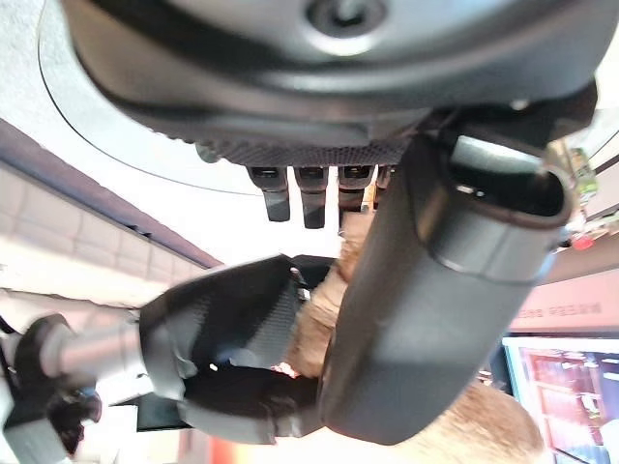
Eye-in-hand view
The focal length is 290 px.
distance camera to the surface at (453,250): 0.056 m.
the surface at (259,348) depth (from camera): 0.221 m.
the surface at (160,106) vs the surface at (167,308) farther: The surface at (167,308).
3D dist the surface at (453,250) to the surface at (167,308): 0.204 m.
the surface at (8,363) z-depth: 0.168 m.
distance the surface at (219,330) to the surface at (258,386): 0.052 m.
